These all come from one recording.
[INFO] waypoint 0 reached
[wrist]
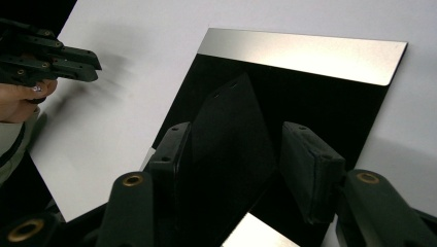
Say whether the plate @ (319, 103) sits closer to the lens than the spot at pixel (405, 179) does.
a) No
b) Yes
a)

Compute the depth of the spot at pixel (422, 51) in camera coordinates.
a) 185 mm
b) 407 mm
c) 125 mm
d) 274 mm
c)

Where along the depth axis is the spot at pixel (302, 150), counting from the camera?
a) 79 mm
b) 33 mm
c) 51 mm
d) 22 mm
a)

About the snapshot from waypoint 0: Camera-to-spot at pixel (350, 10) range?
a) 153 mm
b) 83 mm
a)

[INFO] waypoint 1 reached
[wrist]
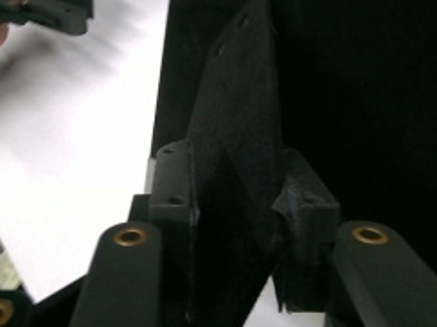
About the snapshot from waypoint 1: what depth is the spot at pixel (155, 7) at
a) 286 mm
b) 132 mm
a)

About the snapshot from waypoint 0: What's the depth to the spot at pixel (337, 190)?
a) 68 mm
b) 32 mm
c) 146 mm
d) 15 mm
a)

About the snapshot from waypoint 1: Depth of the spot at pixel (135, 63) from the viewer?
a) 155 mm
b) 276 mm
b)

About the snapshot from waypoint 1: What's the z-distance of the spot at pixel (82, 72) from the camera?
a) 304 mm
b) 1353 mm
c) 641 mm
a)

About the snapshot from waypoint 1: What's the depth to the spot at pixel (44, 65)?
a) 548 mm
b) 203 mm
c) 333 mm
c)

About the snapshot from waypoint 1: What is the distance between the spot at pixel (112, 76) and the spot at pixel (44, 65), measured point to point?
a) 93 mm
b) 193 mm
a)

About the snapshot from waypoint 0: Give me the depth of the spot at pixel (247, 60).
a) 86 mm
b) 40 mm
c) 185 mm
c)

